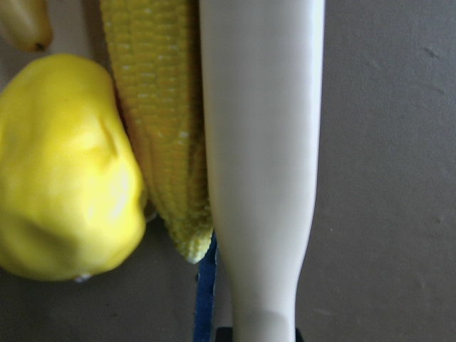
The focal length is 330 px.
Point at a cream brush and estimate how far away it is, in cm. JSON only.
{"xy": [260, 142], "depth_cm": 9.8}
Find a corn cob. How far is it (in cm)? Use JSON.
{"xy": [160, 107], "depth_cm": 11.2}
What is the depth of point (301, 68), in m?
0.096
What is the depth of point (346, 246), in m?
0.189
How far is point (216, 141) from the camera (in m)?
0.104
